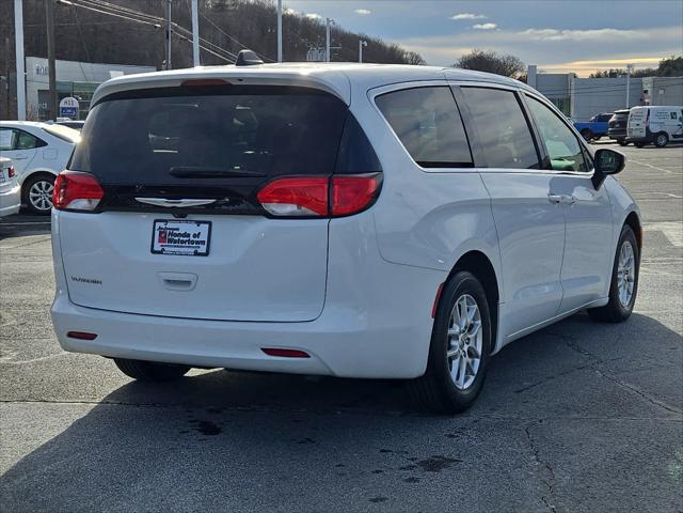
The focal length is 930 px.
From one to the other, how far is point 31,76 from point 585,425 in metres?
71.2

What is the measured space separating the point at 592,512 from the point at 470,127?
239 cm

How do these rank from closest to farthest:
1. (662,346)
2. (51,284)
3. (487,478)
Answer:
(487,478), (662,346), (51,284)

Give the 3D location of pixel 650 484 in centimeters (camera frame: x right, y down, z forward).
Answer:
(132, 98, 399)

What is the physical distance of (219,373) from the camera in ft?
19.2

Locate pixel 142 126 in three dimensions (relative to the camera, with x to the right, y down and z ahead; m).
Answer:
(-0.99, -0.64, 4.63)

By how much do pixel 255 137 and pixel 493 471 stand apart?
1.86m

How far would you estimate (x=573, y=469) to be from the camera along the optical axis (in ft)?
13.6

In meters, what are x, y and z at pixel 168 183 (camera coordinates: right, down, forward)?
(-0.82, -0.35, 4.42)

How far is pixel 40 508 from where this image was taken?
3.75 meters

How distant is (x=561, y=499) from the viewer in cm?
382

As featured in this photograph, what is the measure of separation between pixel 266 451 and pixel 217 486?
483mm

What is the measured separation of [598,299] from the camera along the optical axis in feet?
22.3

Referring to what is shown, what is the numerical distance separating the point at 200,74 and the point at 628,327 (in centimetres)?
416

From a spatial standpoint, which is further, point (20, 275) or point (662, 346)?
point (20, 275)

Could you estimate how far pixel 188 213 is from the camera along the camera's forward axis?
4.38 meters

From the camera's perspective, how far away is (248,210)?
4.25 meters

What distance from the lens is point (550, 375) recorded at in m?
5.79

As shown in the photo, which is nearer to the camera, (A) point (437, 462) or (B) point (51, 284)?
(A) point (437, 462)

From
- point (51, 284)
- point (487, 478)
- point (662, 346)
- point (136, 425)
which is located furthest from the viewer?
point (51, 284)

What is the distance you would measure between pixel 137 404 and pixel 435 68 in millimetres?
2526

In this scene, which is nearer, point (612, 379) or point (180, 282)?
point (180, 282)

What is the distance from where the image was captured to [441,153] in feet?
16.1
